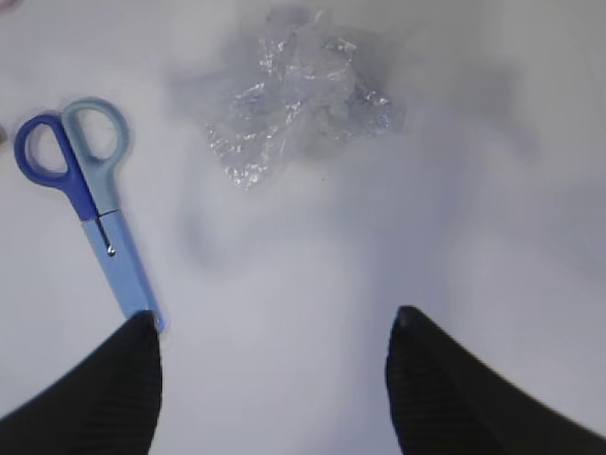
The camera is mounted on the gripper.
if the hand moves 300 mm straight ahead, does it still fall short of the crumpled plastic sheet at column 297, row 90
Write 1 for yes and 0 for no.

0

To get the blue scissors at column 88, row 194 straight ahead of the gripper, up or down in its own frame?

down

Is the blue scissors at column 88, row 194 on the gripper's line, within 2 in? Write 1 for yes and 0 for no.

0

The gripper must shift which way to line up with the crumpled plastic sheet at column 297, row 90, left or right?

right

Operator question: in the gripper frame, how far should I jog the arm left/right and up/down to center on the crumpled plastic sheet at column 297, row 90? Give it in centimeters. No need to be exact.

2 right / 3 up

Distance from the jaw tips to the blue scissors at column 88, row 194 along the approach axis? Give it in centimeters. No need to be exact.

14

